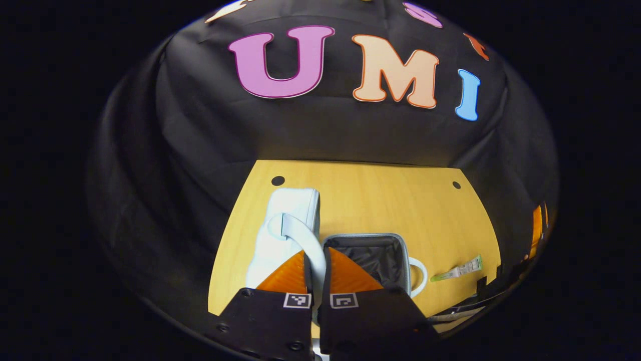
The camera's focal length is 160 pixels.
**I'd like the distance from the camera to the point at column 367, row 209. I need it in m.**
About 0.439 m.

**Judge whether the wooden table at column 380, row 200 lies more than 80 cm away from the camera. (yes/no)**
no

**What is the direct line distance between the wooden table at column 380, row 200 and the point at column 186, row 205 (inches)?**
Roughly 31.0 in in a straight line.

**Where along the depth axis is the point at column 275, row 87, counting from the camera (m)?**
It's roughly 0.316 m from the lens.

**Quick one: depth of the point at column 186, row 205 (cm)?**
About 52.5 cm from the camera.

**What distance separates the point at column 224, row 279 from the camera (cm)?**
Close to 28.5 cm.

